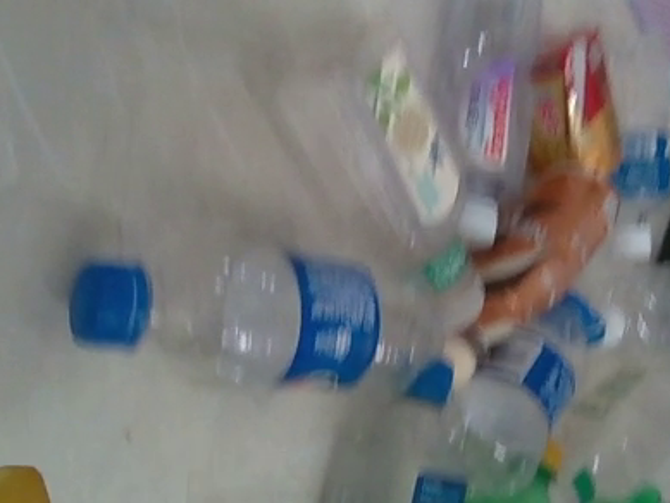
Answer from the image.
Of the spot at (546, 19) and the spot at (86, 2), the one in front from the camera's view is the spot at (86, 2).
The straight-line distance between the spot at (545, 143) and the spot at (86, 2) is 29.5 cm.
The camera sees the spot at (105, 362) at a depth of 26.3 cm.
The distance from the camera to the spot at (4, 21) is 24.4 cm.
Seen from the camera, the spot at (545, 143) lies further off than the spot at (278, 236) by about 12.0 cm.
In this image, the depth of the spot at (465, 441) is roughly 34.3 cm.
